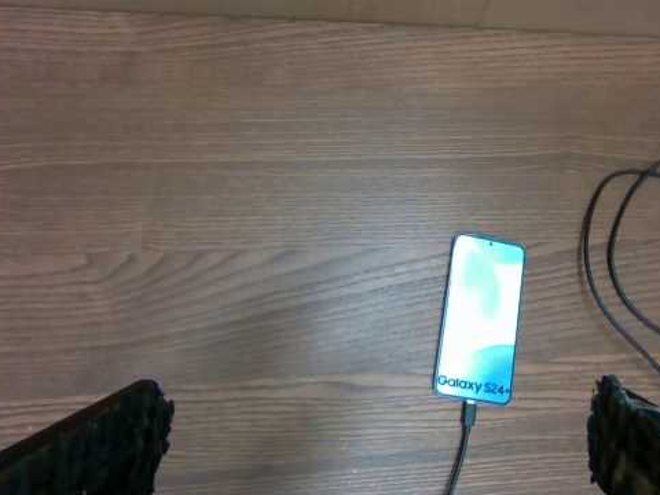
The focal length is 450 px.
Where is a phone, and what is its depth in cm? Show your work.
Pixel: (486, 274)
Edges: (471, 399), (492, 239)
Apparent span = sqrt((492 - 471)^2 + (399 - 239)^2) = 161 px
Real span ≈ 15.7 cm
Distance = focal length * real span / apparent span = 450 * 15.7 / 161 = 43.9 cm
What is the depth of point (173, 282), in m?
0.409
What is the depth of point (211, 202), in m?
0.429
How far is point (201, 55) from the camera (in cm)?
45.9
